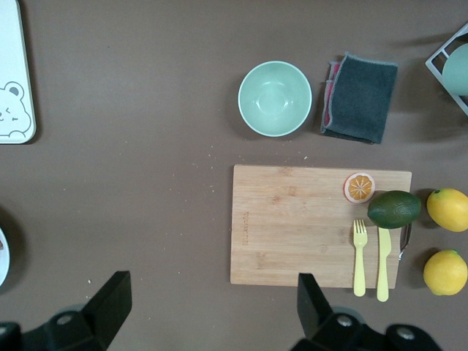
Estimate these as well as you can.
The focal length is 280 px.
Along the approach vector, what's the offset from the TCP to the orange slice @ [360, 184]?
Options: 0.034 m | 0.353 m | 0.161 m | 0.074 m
0.353 m
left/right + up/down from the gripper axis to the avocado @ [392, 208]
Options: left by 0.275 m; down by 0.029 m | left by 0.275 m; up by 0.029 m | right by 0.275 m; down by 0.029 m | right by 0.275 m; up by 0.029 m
right by 0.275 m; down by 0.029 m
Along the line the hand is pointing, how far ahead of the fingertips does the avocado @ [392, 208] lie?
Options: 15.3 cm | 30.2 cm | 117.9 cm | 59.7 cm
30.2 cm
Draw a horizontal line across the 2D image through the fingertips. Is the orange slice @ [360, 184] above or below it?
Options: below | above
above
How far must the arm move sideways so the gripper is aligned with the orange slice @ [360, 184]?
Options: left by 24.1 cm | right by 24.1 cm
right by 24.1 cm
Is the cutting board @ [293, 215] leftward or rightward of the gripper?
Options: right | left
right
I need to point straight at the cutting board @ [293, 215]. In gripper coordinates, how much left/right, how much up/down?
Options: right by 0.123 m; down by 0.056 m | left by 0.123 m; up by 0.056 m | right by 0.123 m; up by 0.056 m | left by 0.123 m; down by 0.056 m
right by 0.123 m; down by 0.056 m
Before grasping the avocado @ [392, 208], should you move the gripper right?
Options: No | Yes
Yes
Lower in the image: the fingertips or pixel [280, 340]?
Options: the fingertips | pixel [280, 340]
pixel [280, 340]
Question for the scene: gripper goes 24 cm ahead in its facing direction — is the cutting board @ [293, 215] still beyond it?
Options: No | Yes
Yes
